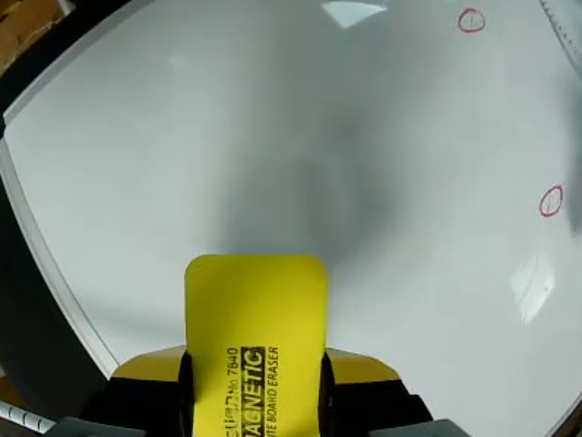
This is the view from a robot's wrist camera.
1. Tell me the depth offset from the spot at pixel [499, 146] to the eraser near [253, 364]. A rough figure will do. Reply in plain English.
Depth difference is -97 mm.
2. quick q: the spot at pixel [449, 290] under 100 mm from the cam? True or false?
false
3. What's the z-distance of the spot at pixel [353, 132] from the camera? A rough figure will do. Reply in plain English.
Estimated at 178 mm.
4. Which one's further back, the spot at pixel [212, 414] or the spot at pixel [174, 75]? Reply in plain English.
The spot at pixel [174, 75], I'd say.
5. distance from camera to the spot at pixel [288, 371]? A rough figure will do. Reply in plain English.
The camera is 89 mm from the spot at pixel [288, 371].
